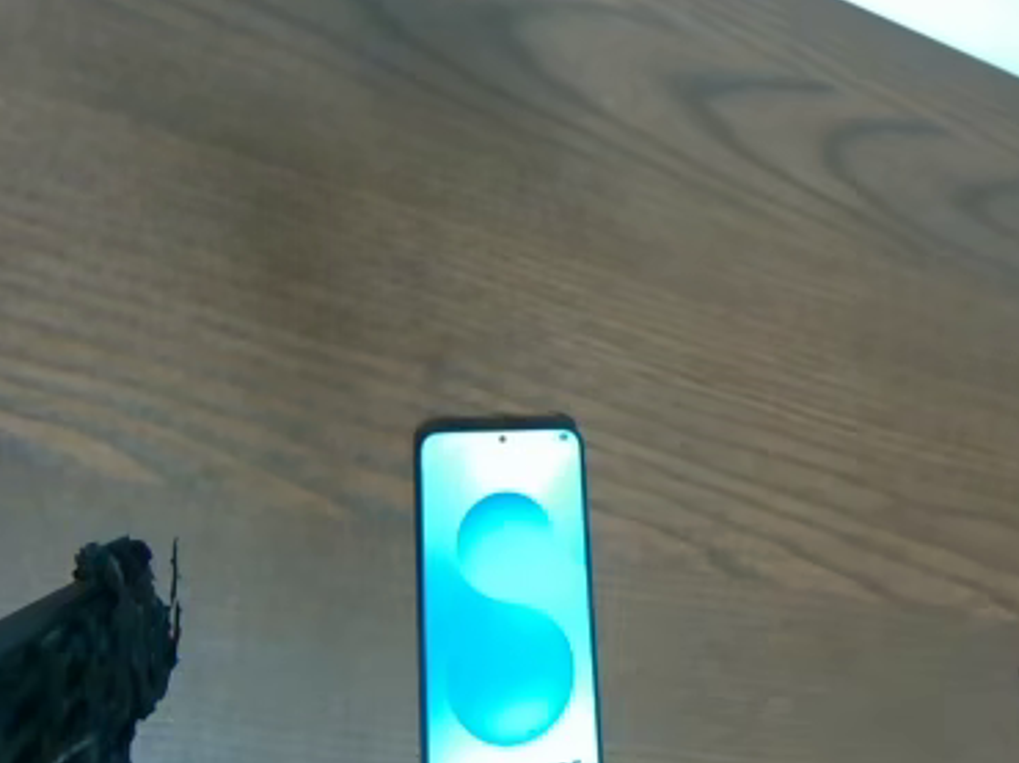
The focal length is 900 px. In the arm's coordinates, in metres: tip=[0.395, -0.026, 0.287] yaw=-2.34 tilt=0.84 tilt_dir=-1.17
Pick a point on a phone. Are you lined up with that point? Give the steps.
Phone: pixel (502, 530)
Going straight down, the gripper lands at: (292, 595)
Gap right in the image ≈ 0.082 m
Gap up in the image ≈ 0.028 m
Image right, in the arm's axes = (cos(yaw), sin(yaw)) = (cos(-2.34), sin(-2.34)) = (-0.696, -0.718)
Image up, in the arm's axes = (-sin(yaw), cos(yaw)) = (0.718, -0.696)
Move = gap right · image right + gap up · image up = 0.082 · (-0.696, -0.718) + 0.028 · (0.718, -0.696) = (-0.037, -0.078) m
Goal = tip + move = (0.395, -0.026) + (-0.037, -0.078) = (0.358, -0.104) m
Distance to move = √((-0.037)² + (-0.078)²) = 0.086 m
Lined up (within 0.02 m)? 0.086 ≥ 0.02, so no
